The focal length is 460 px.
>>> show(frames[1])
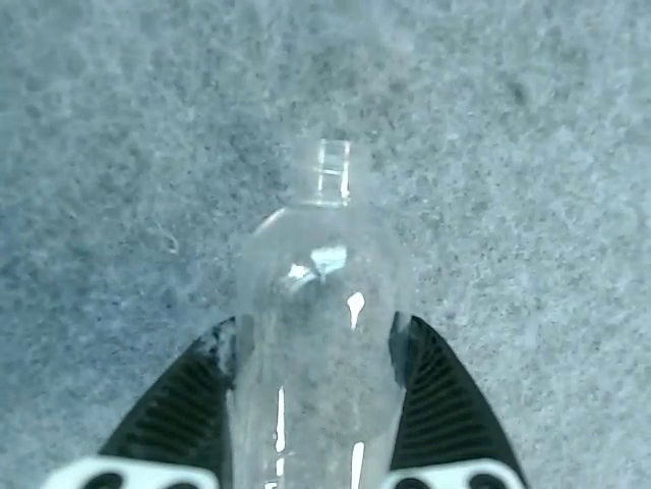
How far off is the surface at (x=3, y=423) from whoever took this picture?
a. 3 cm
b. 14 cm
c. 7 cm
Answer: b. 14 cm
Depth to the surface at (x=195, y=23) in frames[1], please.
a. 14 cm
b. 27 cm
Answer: a. 14 cm
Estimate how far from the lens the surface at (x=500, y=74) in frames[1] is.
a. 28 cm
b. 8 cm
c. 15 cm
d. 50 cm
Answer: c. 15 cm
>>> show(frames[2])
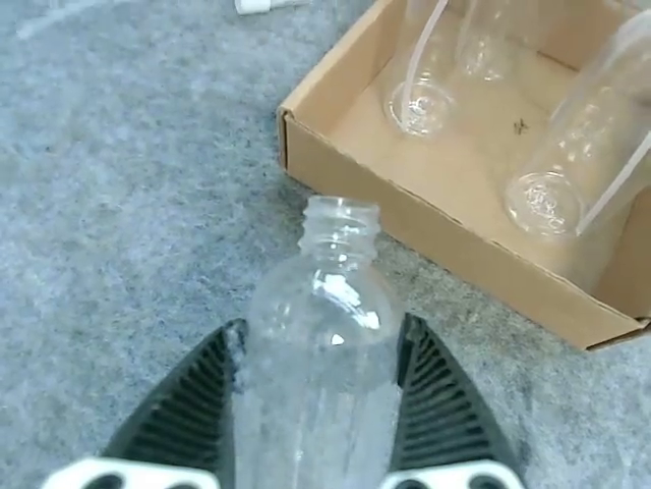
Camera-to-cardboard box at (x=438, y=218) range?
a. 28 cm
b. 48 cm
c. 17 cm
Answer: c. 17 cm
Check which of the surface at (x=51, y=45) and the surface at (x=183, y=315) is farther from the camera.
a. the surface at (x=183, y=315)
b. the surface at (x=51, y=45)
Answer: b. the surface at (x=51, y=45)
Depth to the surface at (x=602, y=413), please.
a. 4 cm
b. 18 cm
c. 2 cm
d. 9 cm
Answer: b. 18 cm
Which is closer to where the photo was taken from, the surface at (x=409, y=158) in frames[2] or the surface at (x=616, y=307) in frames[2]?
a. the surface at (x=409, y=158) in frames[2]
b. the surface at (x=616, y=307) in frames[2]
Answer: b. the surface at (x=616, y=307) in frames[2]
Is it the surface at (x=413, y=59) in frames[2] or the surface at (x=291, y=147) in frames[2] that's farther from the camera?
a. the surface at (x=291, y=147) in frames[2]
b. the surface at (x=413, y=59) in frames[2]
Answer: b. the surface at (x=413, y=59) in frames[2]
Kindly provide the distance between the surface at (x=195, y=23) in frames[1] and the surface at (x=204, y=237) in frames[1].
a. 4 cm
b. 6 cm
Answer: b. 6 cm
